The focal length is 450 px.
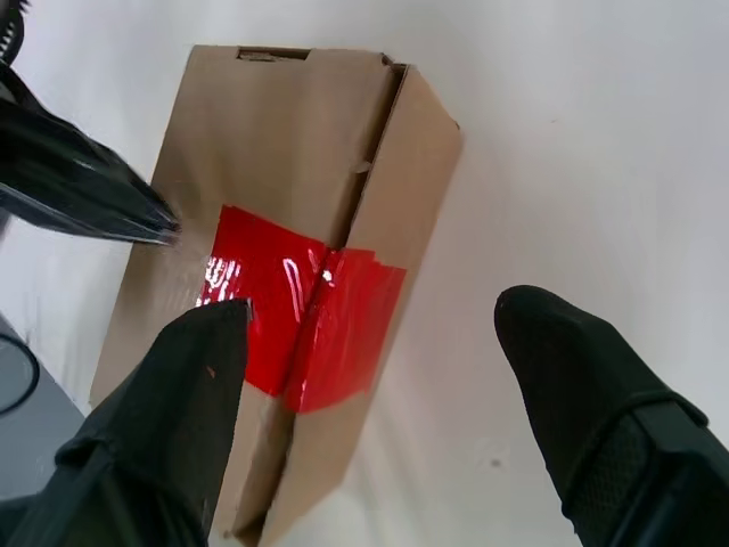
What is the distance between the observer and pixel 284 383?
0.409ft

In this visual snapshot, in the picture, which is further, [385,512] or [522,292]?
[385,512]

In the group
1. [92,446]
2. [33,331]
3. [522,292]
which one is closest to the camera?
[92,446]

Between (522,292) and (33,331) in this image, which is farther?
(33,331)

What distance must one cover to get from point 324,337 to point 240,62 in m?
0.09

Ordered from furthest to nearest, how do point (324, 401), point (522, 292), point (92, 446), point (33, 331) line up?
point (33, 331) > point (324, 401) > point (522, 292) > point (92, 446)

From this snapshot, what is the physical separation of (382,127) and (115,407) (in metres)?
0.09

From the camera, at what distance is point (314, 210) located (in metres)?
0.12

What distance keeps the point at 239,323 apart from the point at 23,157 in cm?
8.5

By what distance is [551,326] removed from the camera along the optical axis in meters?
0.08

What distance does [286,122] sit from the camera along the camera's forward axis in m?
0.13

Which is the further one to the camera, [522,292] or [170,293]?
[170,293]

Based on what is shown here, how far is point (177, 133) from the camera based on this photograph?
6.07 inches

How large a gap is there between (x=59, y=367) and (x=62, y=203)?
0.26 metres

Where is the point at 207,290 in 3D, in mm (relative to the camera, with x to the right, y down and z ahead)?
(-46, 6, 141)

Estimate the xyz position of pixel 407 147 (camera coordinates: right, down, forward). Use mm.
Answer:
(15, -37, 132)

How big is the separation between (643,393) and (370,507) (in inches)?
5.78

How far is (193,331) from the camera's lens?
0.07 metres

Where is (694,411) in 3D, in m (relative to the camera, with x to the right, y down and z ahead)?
(0.047, 0.019, 0.061)

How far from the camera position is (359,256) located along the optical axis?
12.9cm

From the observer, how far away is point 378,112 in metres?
0.12

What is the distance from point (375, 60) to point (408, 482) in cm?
14.8

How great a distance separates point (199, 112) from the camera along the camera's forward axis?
149mm
